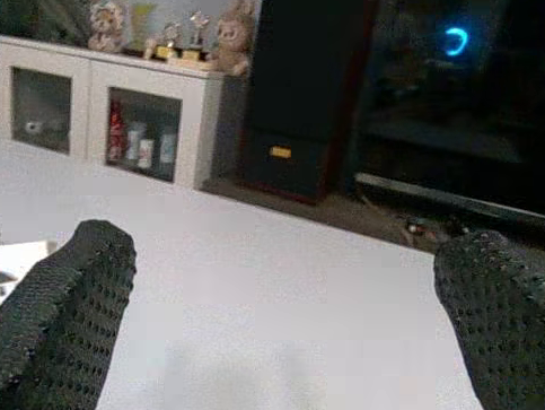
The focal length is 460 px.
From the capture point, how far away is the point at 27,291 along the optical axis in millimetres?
65

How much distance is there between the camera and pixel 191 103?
1.140m

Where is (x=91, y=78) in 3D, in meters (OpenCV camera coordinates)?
(-0.492, -0.344, 1.222)

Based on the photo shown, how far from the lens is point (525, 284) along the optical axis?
0.076 meters

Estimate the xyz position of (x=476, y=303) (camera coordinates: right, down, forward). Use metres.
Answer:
(0.039, 0.019, 0.088)

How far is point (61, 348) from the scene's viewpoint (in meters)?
0.063

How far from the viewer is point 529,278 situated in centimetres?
7.7

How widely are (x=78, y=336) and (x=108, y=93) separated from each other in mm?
1269

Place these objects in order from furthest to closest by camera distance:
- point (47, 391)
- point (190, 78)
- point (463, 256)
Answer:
point (190, 78)
point (463, 256)
point (47, 391)

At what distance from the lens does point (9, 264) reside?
36.0 cm

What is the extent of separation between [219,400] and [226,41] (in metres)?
1.225

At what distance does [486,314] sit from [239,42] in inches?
53.95

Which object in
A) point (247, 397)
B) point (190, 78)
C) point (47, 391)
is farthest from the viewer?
point (190, 78)

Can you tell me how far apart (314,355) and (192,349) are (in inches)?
3.88

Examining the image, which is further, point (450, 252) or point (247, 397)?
point (247, 397)

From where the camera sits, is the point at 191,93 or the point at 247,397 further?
the point at 191,93

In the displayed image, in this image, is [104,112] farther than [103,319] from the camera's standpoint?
Yes

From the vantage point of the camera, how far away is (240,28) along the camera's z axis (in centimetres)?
134.0

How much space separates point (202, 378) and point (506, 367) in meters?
0.272

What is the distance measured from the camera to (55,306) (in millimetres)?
62

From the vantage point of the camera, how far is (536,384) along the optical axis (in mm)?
72

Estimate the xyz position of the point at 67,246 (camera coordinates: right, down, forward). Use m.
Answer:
(-0.036, 0.007, 0.079)
